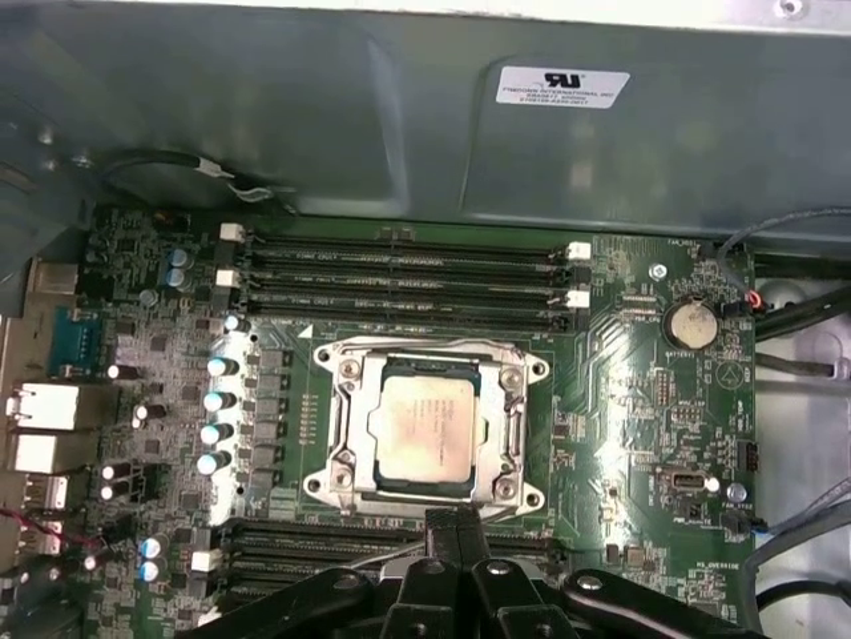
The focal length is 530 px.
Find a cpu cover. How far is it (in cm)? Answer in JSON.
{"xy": [512, 426], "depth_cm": 22.2}
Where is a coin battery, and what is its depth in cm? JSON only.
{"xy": [692, 324], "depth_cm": 22.7}
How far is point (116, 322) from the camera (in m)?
0.234
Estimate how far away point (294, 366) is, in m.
0.232
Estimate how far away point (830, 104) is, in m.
0.125
